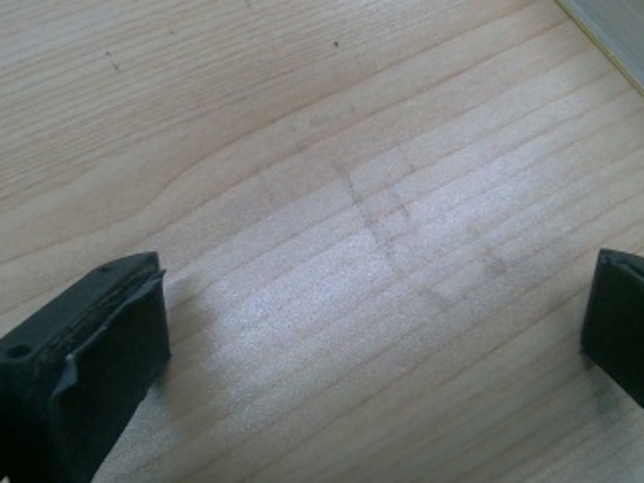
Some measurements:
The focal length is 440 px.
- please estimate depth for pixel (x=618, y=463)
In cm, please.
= 8.9
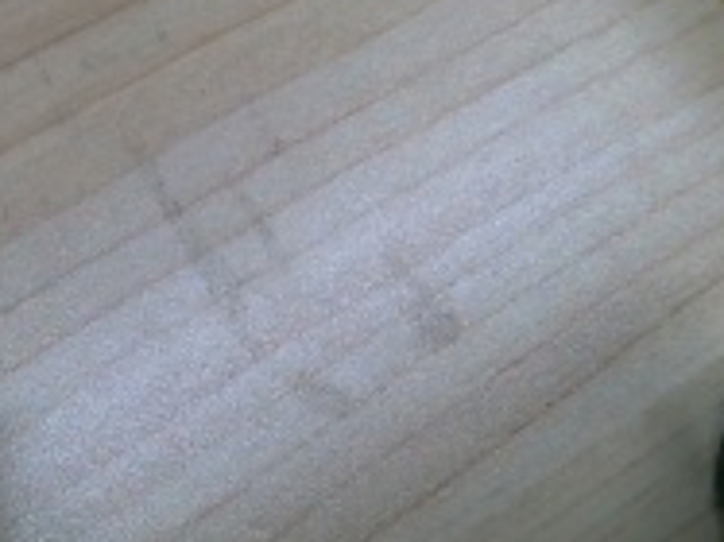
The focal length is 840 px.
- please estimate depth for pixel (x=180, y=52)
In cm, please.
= 11.3
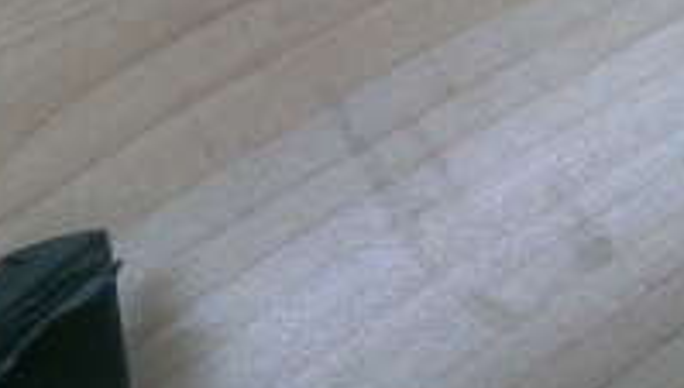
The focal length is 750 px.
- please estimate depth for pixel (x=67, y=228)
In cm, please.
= 10.8
